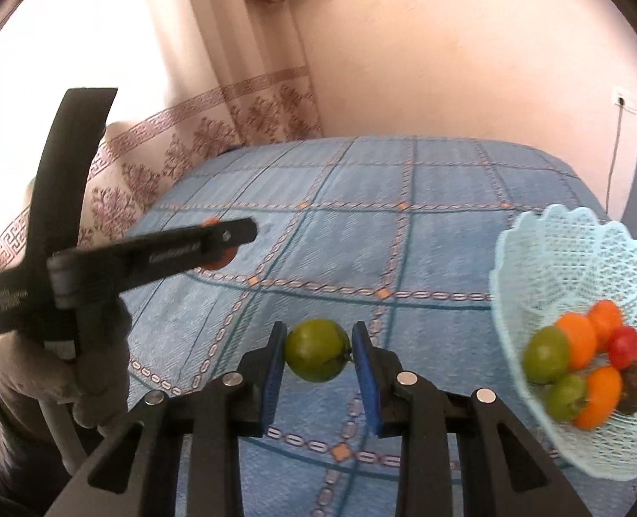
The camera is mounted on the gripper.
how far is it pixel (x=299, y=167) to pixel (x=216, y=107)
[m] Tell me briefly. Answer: The direct distance between pixel (x=299, y=167) and pixel (x=216, y=107) works out to 0.394m.
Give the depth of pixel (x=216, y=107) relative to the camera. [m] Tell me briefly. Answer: Pixel (x=216, y=107) sits 0.598m from the camera.
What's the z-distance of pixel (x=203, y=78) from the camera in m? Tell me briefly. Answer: In camera coordinates, pixel (x=203, y=78) has a depth of 0.532m.
